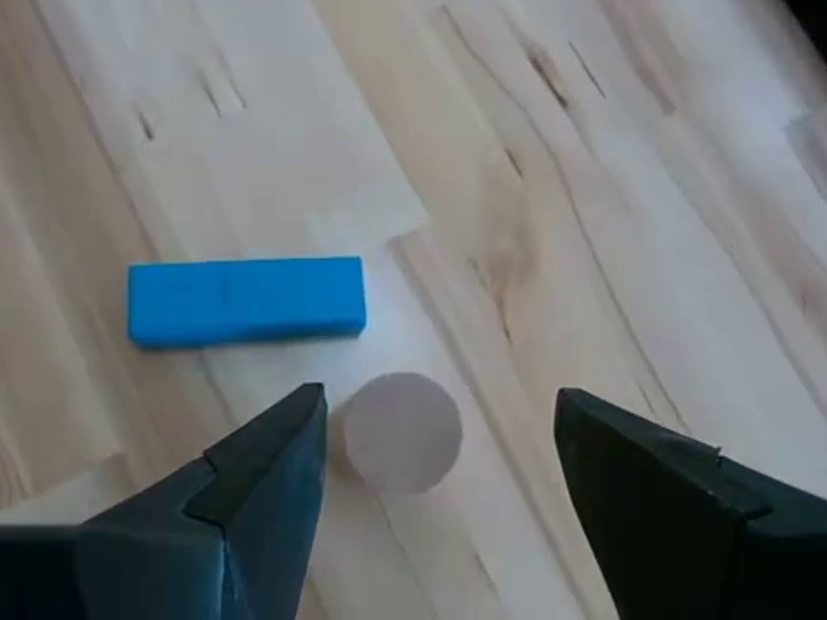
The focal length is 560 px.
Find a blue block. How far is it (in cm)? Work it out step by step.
Location: (219, 302)
Edges: (129, 307), (363, 297)
Apparent size = √((363 − 129)² + (307 − 297)²) = 234 px
True size ≈ 7.5 cm
Distance = focal length × true size ÷ apparent size = 560 × 7.5 ÷ 234 = 17.9 cm
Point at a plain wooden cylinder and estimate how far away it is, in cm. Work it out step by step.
Location: (398, 421)
Edges: (391, 373), (412, 492)
Apparent size = √((412 − 391)² + (492 − 373)²) = 121 px
True size ≈ 2.9 cm
Distance = focal length × true size ÷ apparent size = 560 × 2.9 ÷ 121 = 13.4 cm
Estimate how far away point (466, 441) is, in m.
0.199
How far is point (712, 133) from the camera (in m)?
0.256
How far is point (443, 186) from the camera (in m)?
0.225
